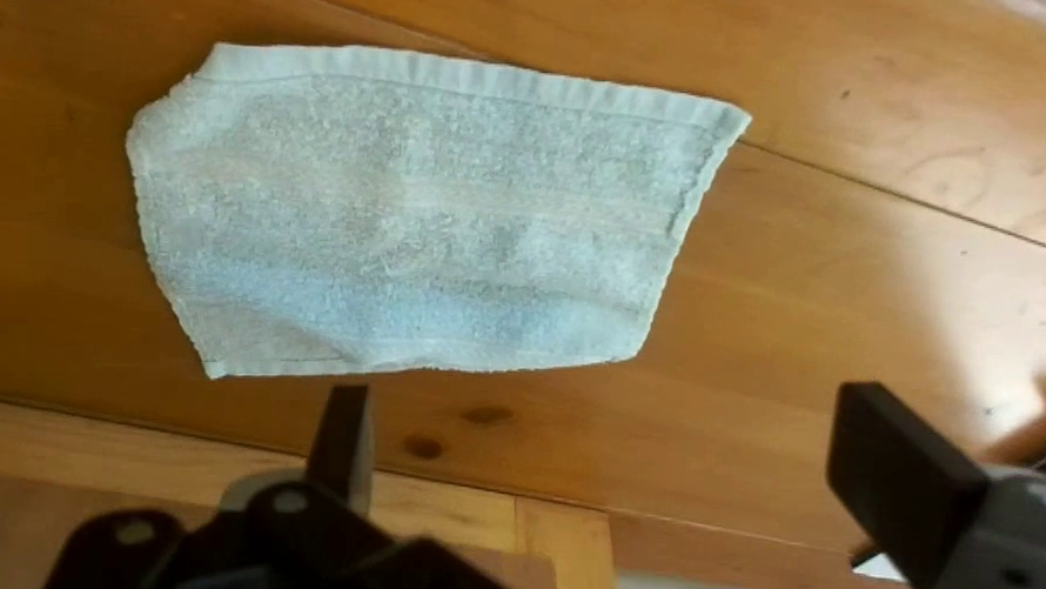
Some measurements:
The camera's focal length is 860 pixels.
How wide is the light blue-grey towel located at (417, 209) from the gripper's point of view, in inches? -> About 10 inches.
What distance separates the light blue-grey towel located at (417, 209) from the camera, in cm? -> About 38 centimeters.
